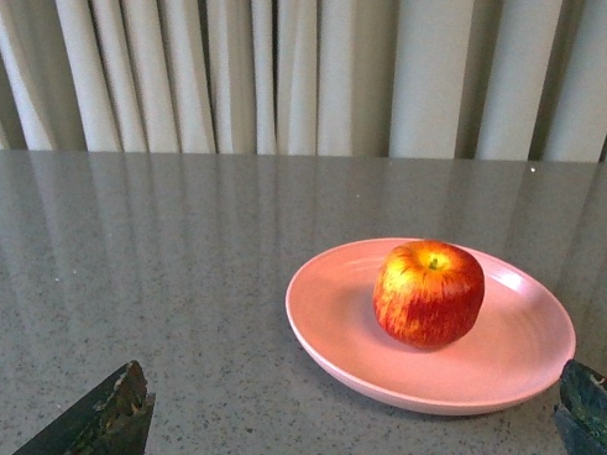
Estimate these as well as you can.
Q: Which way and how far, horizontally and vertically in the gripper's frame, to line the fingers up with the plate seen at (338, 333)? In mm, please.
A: right by 19 / down by 150
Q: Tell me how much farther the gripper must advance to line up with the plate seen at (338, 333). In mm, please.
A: 205
